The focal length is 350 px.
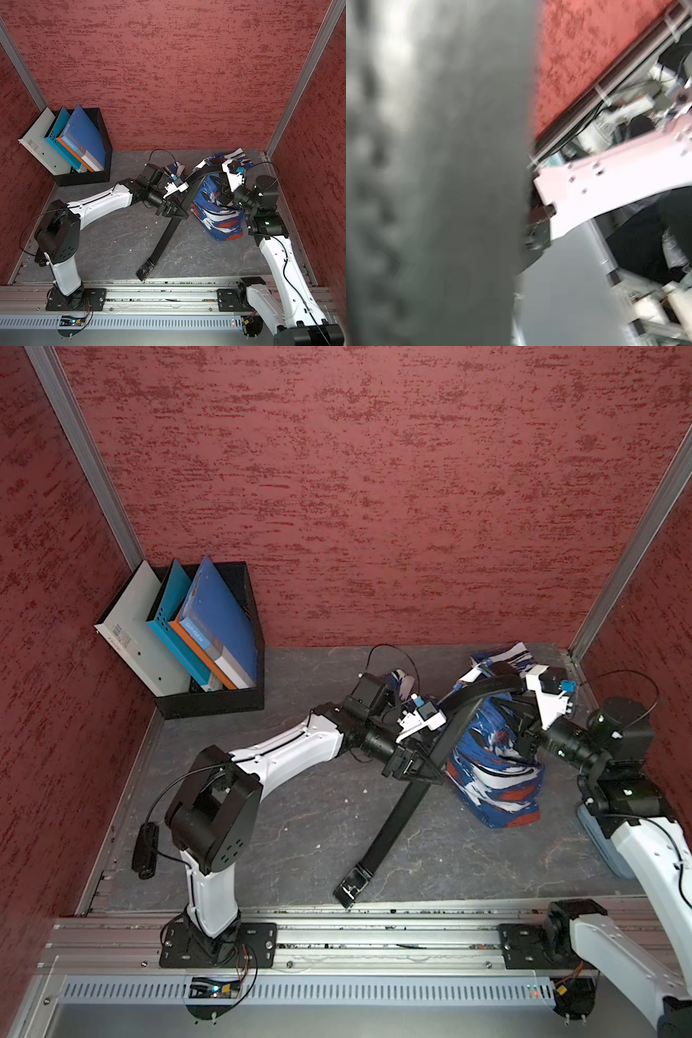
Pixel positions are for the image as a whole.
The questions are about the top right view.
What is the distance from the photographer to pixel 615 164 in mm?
386

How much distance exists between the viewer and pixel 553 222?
0.367m

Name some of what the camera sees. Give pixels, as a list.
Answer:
- strap (417, 185)

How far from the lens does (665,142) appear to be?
393mm

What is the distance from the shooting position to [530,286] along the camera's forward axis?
55.6 cm

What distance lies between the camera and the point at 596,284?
749 mm

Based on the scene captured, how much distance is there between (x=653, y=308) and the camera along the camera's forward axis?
872 mm
